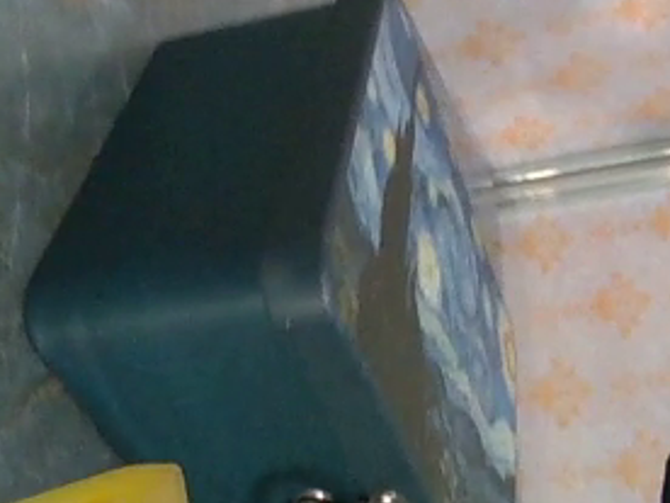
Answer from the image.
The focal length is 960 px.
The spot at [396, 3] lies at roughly 11 in from the camera.
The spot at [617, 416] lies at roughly 32 in from the camera.
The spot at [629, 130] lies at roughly 33 in from the camera.
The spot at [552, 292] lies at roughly 34 in from the camera.
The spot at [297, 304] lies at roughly 8 in from the camera.
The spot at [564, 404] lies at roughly 32 in from the camera.
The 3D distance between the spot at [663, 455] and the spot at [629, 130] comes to 11 in.
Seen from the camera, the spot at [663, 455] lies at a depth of 31 in.
